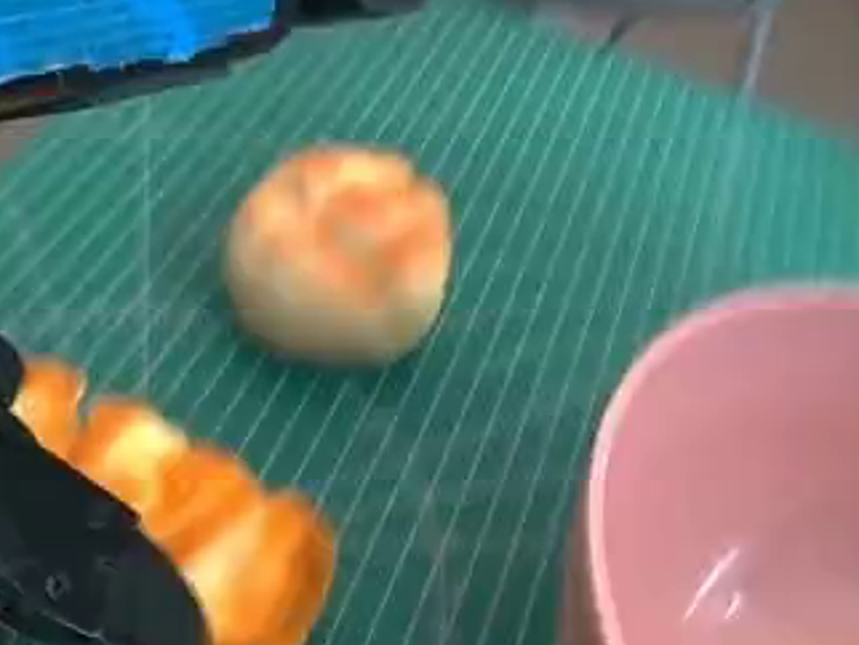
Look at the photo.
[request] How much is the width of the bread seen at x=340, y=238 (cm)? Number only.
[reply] 7.3
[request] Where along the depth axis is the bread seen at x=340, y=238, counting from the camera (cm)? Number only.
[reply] 33.2
